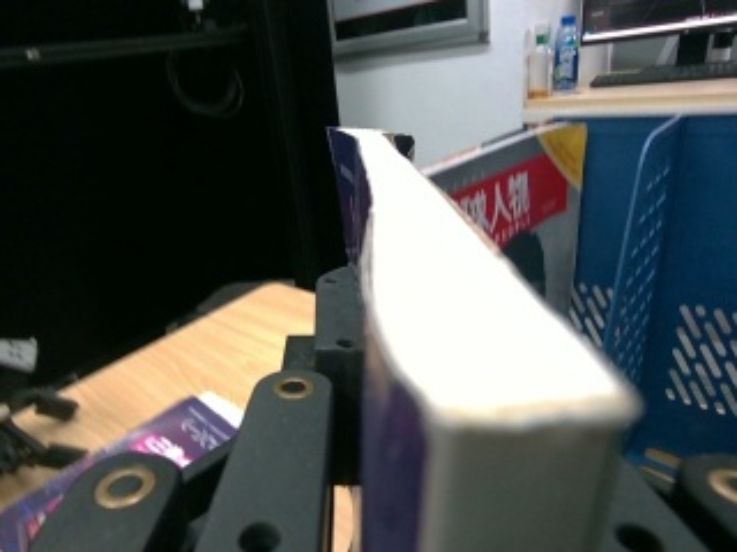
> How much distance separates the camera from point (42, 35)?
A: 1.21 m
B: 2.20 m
A
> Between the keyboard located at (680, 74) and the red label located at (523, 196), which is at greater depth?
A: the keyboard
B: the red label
A
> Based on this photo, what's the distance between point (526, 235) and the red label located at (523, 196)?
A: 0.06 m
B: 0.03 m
B
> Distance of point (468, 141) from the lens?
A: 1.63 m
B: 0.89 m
A
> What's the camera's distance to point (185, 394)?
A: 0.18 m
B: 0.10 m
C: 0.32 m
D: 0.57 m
D
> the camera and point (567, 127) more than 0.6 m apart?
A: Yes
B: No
B
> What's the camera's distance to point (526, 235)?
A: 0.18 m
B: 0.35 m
B
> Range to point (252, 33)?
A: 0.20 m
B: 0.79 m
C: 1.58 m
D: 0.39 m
C
